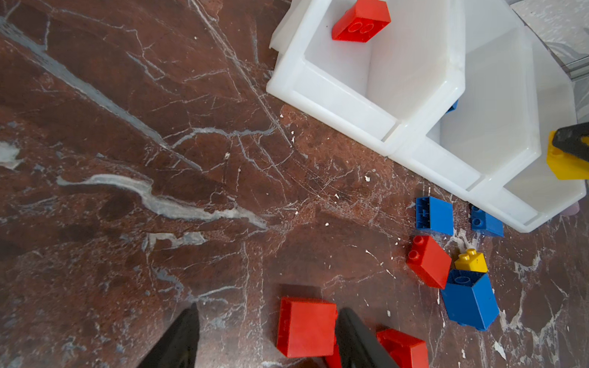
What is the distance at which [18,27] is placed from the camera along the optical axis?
122 mm

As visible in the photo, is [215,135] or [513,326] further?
[513,326]

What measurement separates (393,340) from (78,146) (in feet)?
0.85

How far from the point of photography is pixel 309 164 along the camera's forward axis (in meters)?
0.21

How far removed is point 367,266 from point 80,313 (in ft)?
0.68

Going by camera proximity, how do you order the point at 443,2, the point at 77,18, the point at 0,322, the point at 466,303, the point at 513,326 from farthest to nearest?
the point at 513,326 > the point at 466,303 > the point at 443,2 > the point at 77,18 > the point at 0,322

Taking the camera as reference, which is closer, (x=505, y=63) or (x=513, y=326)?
(x=505, y=63)

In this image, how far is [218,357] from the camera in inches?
6.16

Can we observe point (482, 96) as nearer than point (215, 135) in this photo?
No

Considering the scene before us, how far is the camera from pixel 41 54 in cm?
12.6

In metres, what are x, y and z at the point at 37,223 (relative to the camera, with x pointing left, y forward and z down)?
(0.133, 0.117, 0.019)

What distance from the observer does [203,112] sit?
0.565 ft

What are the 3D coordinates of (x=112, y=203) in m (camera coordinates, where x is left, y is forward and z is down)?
(0.106, 0.136, 0.011)

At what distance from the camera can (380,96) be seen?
244 mm

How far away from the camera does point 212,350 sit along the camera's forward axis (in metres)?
0.15

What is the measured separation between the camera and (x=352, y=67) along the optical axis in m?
0.26

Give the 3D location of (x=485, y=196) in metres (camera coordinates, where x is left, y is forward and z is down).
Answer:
(-0.192, 0.281, 0.011)

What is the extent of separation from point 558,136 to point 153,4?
353 millimetres

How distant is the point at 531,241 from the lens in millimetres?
416

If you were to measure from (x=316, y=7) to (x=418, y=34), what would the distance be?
126mm

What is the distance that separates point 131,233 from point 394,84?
0.767 feet

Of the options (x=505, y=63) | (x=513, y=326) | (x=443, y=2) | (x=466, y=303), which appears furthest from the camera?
(x=513, y=326)

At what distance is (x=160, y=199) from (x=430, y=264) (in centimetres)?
24.4
